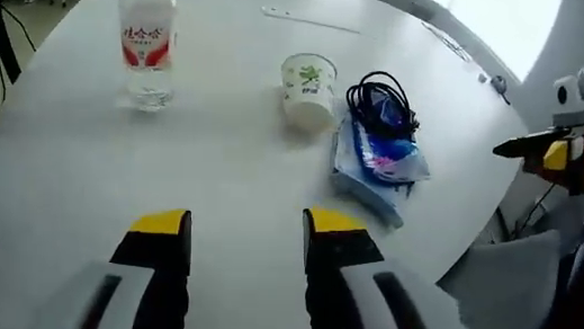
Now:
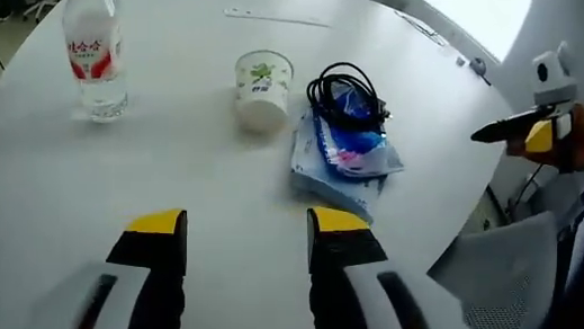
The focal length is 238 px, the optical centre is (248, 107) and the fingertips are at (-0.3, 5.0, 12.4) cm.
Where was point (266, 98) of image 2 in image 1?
[315, 100]
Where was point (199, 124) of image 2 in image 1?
[246, 120]
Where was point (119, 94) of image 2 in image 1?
[168, 84]
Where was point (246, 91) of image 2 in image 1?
[296, 92]
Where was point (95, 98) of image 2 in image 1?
[143, 86]
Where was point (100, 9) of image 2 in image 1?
out of view
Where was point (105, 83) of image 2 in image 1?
[152, 73]
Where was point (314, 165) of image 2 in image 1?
[353, 167]
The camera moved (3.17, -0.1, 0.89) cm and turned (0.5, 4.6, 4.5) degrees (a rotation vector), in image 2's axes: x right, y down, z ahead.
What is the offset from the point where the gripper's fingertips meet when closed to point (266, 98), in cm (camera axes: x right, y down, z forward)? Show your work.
Same point in image 1: (315, 100)
Lens distortion: too large to triangulate
Estimated depth ~ 23.5 cm
Right of the camera = (x - centre x) * depth / focal length = (266 - 248) * 23.5 / 238 = 1.8 cm
Down from the camera = (y - centre y) * depth / focal length = (98 - 107) * 23.5 / 238 = -0.9 cm
From the fingertips = (right, down, depth) - fingertips = (1.8, -0.9, 23.5) - (-0.3, 5.0, 12.4) = (2.1, -5.9, 11.1) cm
Is that point where the fingertips would close? no
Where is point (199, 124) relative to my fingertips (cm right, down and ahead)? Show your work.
Same point in image 1: (246, 120)
Lens distortion: small
With the camera's turn undone = (246, 120) rotated by (-0.5, -4.6, -4.5) degrees = (228, 123)
Parallax in x = 228 - 199 = 29 px
Pixels from centre = 228 - 248 = -20 px
Depth = (focal length * move right - pixels from centre * move ahead) / parallax = (238 * 3.17 - (-20) * 0.89) / 29 = (754.46 - (-17.8)) / 29 = 772.26 / 29 = 26.6 cm
Right of the camera = (x - centre x) * depth / focal length = (199 - 248) * 26.6 / 238 = -5.5 cm
Down from the camera = (y - centre y) * depth / focal length = (124 - 107) * 26.6 / 238 = 1.9 cm
From the fingertips = (right, down, depth) - fingertips = (-5.5, 1.9, 26.6) - (-0.3, 5.0, 12.4) = (-5.2, -3.1, 14.2) cm
Is that point where the fingertips would close? no
